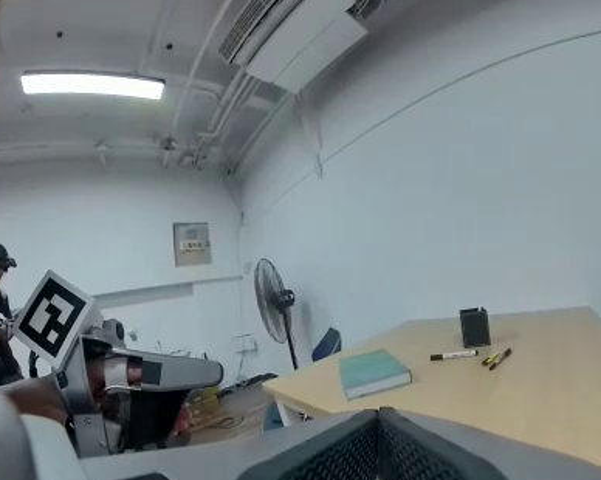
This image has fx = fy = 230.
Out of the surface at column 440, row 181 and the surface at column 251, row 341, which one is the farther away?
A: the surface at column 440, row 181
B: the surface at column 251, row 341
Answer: B: the surface at column 251, row 341
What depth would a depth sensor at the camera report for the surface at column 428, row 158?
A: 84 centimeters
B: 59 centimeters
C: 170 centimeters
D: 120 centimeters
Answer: D: 120 centimeters
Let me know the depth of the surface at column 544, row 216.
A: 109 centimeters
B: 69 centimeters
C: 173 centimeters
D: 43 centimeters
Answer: B: 69 centimeters
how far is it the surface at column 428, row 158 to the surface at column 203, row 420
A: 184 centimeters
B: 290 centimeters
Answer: B: 290 centimeters
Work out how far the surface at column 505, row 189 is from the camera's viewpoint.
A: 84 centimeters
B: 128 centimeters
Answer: A: 84 centimeters
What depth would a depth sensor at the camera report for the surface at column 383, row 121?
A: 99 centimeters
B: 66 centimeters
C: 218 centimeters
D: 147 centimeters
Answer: D: 147 centimeters
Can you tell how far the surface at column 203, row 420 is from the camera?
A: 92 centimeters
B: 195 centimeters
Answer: B: 195 centimeters
